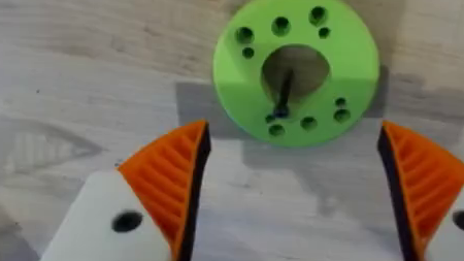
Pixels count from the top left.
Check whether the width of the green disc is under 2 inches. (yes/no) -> no
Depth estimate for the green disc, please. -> 7.4 inches
